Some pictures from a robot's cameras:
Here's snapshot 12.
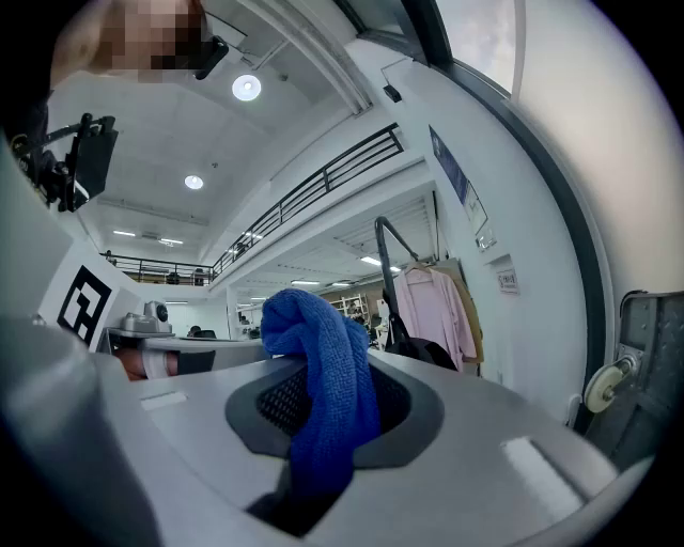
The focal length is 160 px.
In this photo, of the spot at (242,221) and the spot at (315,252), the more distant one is the spot at (242,221).
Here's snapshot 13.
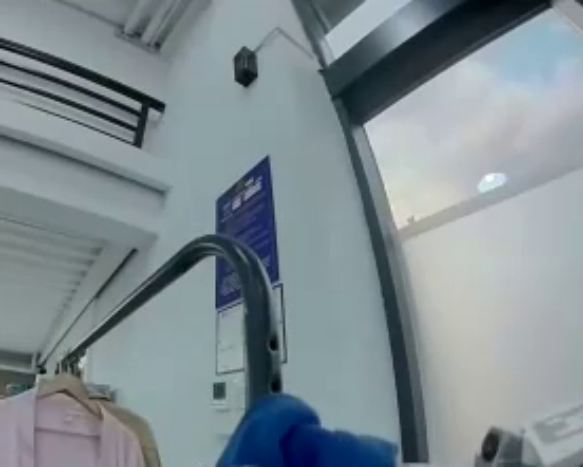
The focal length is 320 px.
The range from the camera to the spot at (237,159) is 1.2 m.
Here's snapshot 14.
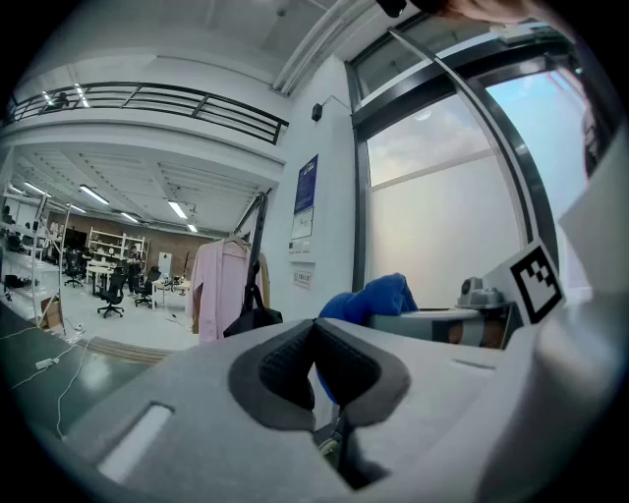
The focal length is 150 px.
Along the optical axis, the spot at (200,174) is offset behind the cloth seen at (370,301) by 1.9 m.
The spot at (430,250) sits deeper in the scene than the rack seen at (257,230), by 0.3 m.
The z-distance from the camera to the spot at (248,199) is 3.0 m.
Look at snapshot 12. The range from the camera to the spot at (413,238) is 3.9 m.
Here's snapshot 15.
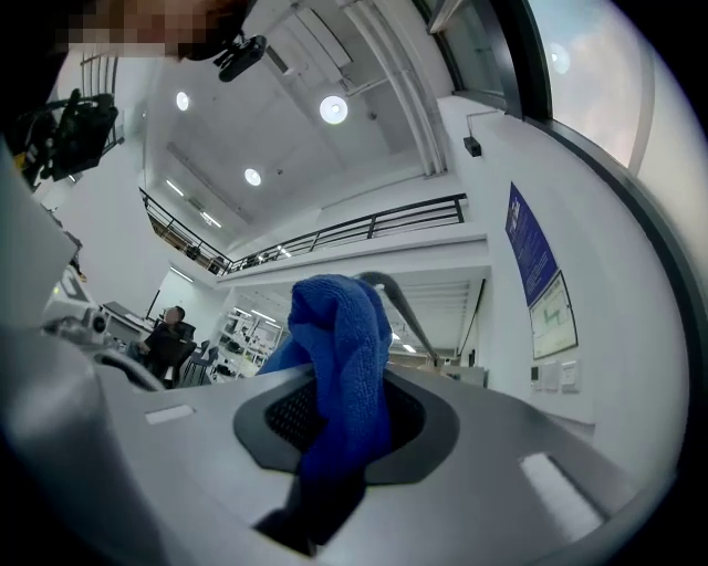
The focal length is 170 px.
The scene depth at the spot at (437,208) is 2.1 m.
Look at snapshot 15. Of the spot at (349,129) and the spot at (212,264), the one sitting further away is the spot at (212,264).
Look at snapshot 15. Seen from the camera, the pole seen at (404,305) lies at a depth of 0.3 m.
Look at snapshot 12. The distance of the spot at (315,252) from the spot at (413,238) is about 2.5 m.
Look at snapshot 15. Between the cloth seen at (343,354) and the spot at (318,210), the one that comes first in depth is the cloth seen at (343,354).
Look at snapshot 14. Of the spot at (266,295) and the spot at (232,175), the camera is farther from the spot at (232,175).
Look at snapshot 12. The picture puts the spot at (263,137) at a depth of 3.1 m.
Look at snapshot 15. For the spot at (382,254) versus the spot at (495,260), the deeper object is the spot at (382,254).
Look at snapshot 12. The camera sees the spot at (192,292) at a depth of 4.5 m.
